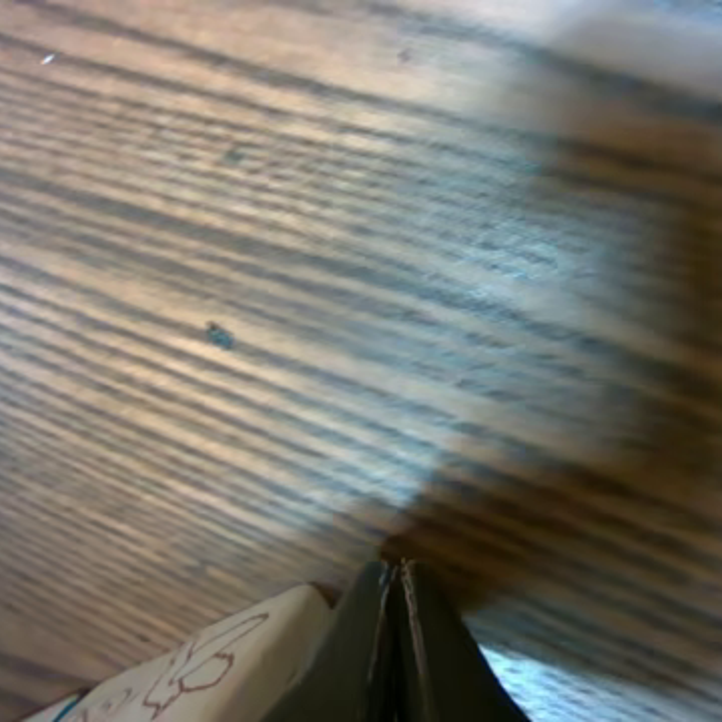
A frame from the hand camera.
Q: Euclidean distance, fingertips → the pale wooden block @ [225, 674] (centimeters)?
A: 2.5
